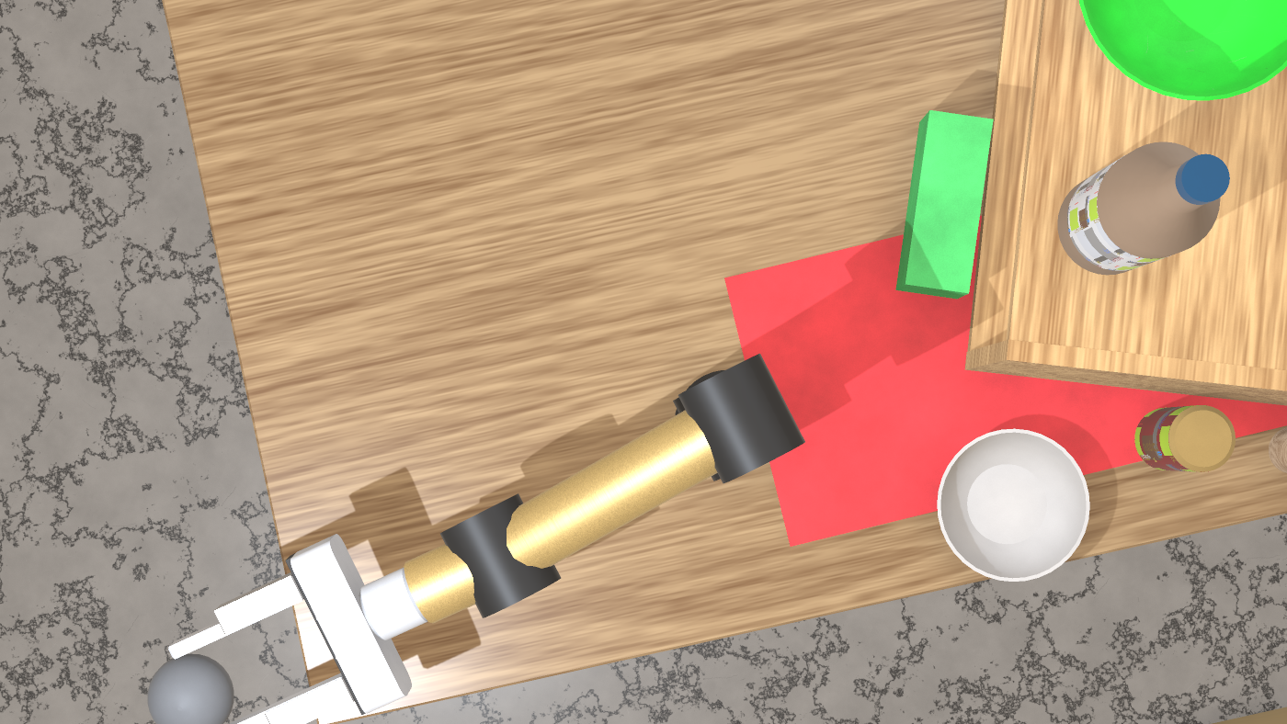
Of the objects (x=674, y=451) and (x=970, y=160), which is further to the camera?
(x=970, y=160)

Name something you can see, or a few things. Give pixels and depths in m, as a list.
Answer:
- bowl [1013, 504]: 1.935 m
- ball [190, 692]: 1.758 m

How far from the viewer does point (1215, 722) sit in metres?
2.84

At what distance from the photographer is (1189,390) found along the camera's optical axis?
6.157 feet

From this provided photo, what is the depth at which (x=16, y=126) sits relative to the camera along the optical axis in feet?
9.42

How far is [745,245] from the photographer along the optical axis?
6.392 ft

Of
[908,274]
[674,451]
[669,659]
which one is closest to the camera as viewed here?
[674,451]

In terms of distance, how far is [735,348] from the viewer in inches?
76.58

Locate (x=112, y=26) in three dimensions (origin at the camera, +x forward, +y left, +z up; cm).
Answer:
(287.5, 66.7, 42.2)

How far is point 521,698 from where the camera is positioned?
9.330ft

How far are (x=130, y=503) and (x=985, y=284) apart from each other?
1.33 metres

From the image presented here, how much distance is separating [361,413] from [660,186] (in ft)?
1.05

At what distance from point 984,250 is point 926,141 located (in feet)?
0.38

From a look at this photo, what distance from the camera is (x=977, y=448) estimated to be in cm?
191.7

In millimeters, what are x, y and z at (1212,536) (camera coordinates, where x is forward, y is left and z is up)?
(2851, -709, -217)

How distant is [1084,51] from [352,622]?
2.315 ft

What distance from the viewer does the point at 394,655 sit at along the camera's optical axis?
1.78 meters

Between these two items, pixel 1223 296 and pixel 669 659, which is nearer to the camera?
pixel 1223 296
